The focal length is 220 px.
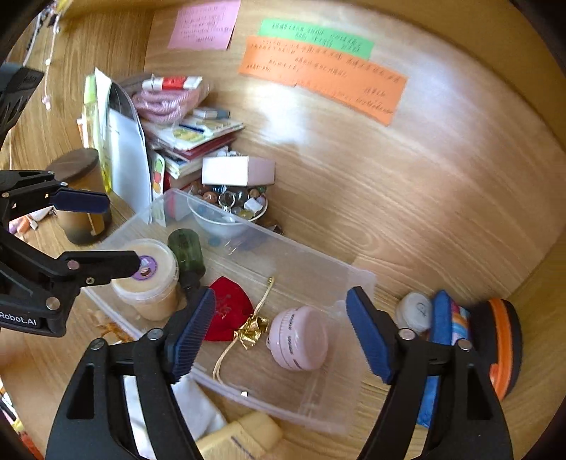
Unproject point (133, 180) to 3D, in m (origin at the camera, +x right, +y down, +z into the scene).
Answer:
(-0.215, -0.081, 0.263)

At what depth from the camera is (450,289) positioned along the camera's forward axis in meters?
0.249

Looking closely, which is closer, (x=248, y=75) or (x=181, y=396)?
(x=181, y=396)

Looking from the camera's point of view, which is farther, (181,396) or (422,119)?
(422,119)

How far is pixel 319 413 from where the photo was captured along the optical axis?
16.4cm

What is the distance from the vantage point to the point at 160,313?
17.6 centimetres

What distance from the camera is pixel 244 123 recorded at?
0.279m

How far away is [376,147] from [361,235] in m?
0.121

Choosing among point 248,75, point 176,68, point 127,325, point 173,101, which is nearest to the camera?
point 127,325

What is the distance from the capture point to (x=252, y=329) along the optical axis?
19.7 cm

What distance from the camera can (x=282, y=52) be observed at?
0.199 meters

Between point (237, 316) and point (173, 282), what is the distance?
2.73 inches

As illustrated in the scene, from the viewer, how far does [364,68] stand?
6.77 inches

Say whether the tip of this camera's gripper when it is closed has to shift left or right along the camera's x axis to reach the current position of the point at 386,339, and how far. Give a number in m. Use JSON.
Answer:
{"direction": "right", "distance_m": 0.039}

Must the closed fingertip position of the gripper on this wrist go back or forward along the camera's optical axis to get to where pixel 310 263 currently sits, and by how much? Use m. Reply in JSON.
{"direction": "forward", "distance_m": 0.102}

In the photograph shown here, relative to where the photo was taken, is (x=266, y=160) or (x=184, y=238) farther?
(x=266, y=160)

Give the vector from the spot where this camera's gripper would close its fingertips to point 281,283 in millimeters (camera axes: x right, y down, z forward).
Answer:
(1, 22, 135)

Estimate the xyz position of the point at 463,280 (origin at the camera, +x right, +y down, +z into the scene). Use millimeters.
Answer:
(269, 66, 231)

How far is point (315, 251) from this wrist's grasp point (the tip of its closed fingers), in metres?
0.102

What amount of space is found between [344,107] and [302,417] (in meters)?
0.292

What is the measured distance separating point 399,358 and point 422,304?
26.7 cm

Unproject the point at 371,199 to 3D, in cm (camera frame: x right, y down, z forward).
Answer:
(11.6, -4.5, 25.5)

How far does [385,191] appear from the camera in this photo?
24.1 centimetres

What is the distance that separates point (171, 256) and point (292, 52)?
265 mm

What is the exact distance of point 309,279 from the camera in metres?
0.246

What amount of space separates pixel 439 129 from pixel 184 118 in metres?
0.308

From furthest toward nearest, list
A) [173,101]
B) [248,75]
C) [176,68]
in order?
[176,68] > [248,75] > [173,101]
